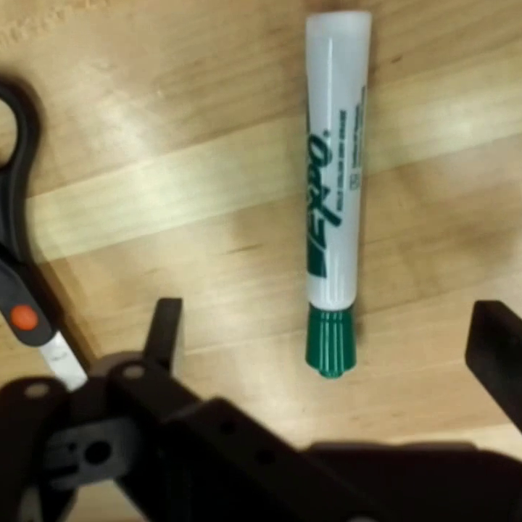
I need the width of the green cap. 17 millimeters
